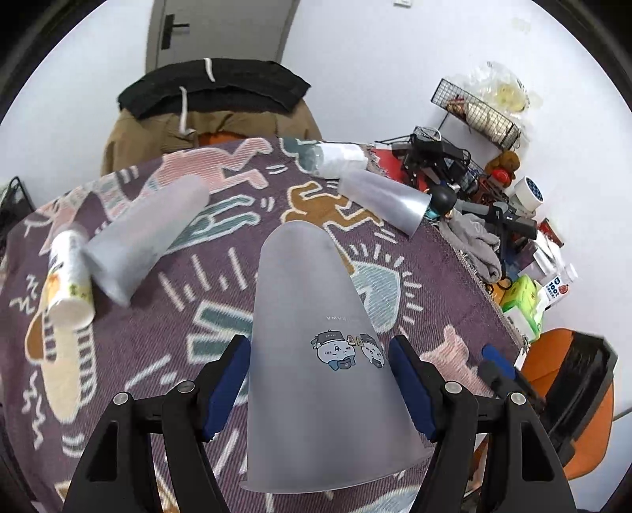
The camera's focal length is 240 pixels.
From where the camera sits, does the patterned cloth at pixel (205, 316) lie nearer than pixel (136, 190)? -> Yes.
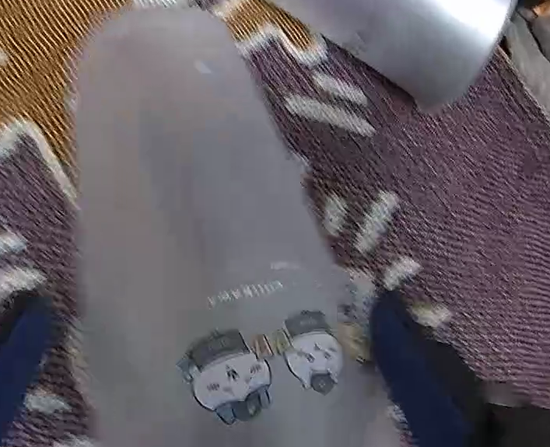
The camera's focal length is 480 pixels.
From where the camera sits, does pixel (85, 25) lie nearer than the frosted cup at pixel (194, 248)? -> No.
